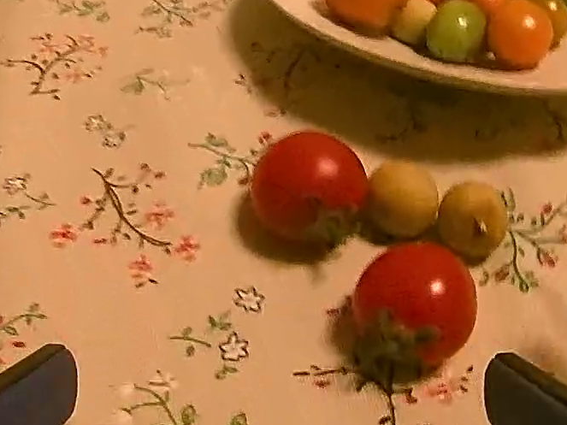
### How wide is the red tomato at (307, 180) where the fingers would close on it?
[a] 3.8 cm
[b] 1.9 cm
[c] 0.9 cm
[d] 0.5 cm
[a] 3.8 cm

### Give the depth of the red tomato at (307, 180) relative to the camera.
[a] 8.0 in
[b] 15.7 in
[a] 8.0 in

